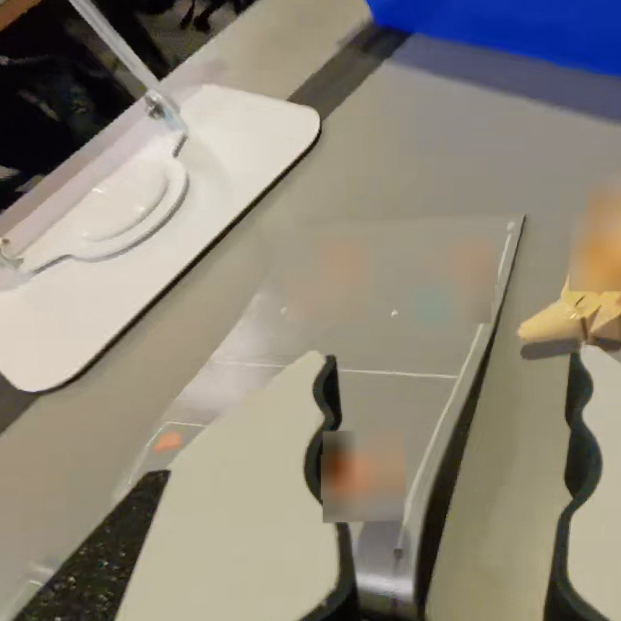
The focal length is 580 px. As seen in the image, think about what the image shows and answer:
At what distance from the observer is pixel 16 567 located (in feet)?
0.87

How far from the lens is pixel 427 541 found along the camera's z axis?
0.603 ft

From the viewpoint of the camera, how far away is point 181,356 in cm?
30.4

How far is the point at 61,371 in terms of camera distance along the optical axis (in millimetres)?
332

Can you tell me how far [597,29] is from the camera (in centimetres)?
27.7

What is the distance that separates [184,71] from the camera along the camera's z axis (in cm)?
51.9

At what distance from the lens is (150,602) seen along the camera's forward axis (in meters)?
0.07
